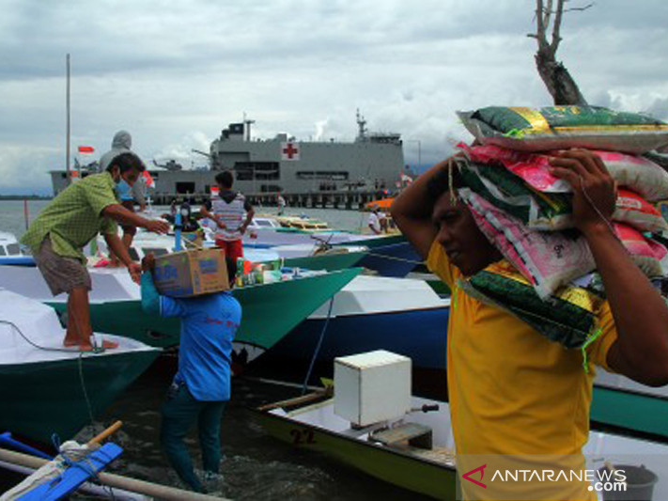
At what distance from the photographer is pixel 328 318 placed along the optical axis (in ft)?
28.6

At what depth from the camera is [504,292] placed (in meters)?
1.70

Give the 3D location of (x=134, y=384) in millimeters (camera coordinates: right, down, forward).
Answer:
(-3006, 2029, 9749)

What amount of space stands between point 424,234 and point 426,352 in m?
7.07

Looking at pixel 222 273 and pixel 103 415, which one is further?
pixel 103 415

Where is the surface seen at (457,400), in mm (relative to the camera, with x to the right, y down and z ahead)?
(377, 461, 1966)

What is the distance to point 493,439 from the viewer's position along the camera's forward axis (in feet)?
5.85

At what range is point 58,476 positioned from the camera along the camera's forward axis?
385 centimetres

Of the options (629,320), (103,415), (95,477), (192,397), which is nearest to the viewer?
(629,320)

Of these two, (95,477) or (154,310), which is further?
(154,310)

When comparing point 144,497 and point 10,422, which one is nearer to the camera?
point 144,497

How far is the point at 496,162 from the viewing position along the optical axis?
6.04 feet

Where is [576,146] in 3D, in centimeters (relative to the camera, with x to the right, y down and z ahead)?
(66, -28, 174)

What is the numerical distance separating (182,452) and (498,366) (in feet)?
13.0

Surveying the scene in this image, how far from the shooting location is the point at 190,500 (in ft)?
10.2

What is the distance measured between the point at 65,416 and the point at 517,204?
589cm

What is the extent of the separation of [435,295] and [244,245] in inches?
354

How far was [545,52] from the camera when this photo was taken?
21.9 ft

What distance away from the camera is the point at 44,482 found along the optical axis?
379 centimetres

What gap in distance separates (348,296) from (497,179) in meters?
7.98

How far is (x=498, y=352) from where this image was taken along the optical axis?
1.77 meters

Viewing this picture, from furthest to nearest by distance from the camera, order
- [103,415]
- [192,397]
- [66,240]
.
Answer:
[103,415]
[66,240]
[192,397]

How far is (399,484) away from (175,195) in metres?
77.5
